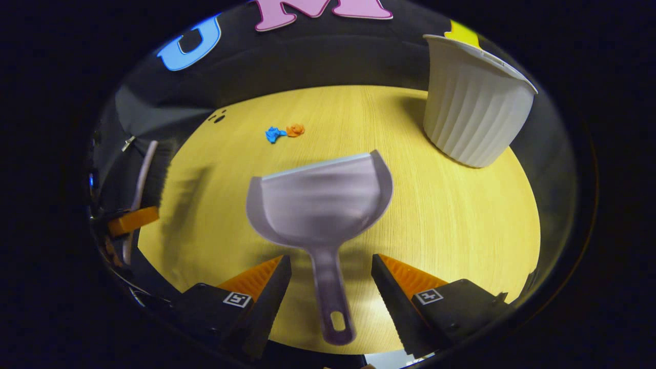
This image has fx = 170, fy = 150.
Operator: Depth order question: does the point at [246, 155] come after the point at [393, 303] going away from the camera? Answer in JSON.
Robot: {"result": true}
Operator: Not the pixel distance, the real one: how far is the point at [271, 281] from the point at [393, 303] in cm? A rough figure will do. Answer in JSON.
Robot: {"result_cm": 9}
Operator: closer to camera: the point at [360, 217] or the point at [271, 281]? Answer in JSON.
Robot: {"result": "point at [271, 281]"}
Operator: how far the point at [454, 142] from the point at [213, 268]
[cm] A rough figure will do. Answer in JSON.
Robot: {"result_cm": 48}
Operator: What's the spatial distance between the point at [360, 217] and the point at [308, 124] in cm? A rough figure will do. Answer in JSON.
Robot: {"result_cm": 27}
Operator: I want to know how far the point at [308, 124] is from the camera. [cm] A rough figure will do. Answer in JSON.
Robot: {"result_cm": 35}
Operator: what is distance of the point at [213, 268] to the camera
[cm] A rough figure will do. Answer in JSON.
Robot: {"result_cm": 19}
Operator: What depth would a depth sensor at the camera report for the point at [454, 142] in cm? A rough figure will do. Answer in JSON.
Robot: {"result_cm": 21}
